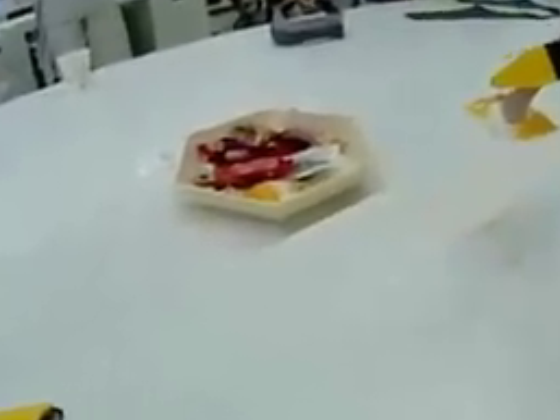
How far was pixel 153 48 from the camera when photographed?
9.033 feet

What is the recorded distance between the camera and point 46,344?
1.052 feet

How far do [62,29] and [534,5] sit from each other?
2099 millimetres

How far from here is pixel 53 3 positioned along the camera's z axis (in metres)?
1.91

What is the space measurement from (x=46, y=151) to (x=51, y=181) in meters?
0.12

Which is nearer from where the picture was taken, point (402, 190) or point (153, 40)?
point (402, 190)

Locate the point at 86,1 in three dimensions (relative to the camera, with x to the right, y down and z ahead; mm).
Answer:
(-983, -1022, 1986)

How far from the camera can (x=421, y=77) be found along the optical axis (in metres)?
0.74

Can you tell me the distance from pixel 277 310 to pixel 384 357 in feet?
0.29

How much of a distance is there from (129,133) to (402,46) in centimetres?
59.7

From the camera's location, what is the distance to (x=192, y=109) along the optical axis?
69.5 centimetres

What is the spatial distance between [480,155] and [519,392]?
0.32m

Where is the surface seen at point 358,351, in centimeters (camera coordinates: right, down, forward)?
(5.1, 9.5, 29.6)

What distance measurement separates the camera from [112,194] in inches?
19.91

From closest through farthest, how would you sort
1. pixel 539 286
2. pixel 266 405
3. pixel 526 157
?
pixel 266 405 < pixel 539 286 < pixel 526 157

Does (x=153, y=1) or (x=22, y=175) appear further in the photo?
(x=153, y=1)

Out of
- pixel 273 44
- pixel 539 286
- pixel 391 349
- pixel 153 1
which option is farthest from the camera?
pixel 153 1

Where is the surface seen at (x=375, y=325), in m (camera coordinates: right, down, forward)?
(0.067, 0.082, 0.314)

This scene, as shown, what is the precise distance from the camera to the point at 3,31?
2.15 meters

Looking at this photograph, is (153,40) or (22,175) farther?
(153,40)

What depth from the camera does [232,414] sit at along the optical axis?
0.27m

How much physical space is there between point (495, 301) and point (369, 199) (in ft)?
0.56

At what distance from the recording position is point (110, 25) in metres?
2.15
